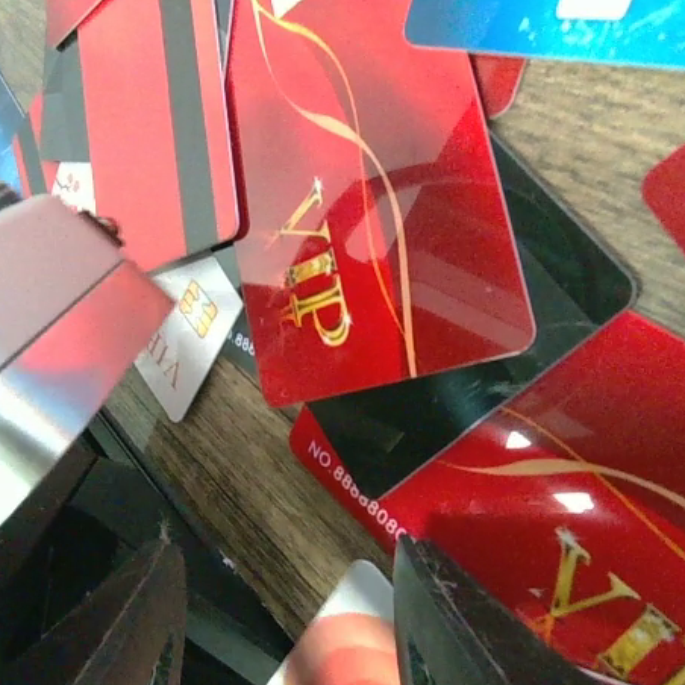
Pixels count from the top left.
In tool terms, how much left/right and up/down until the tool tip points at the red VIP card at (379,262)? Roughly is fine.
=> Right by 0.01m, up by 0.05m
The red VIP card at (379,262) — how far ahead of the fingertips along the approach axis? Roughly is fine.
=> 0.02m
